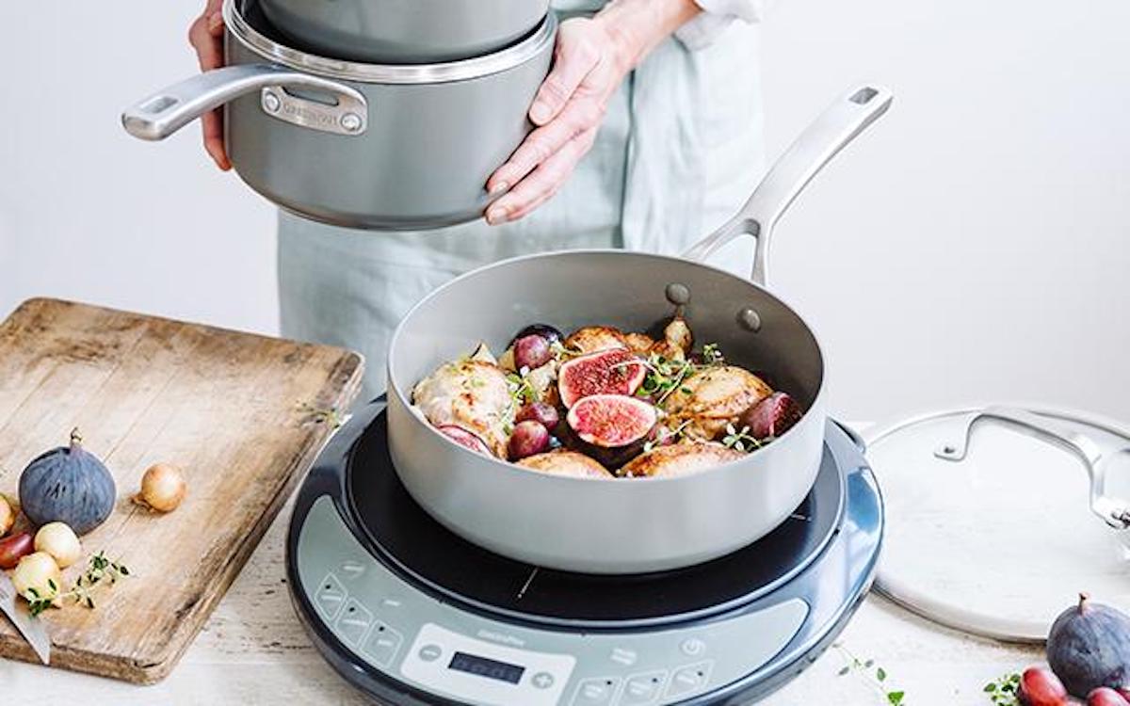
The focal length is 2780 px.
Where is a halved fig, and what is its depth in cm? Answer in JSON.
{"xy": [600, 375], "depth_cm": 152.2}
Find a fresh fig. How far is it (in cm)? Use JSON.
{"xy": [68, 488], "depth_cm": 151.6}
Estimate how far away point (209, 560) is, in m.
1.517
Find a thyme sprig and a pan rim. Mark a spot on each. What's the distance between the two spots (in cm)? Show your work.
Thyme sprig: at (80, 586), depth ≈ 148.5 cm
Pan rim: at (612, 478), depth ≈ 138.7 cm
Difference across the image ≈ 28.9 cm
Depth difference = 148.5 - 138.7 = 9.8 cm
Straight-line distance = √(difference across the image² + depth difference²) = √(28.9² + 9.8²) = 30.5 cm
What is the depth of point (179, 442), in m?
1.623
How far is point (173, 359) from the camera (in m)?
1.708
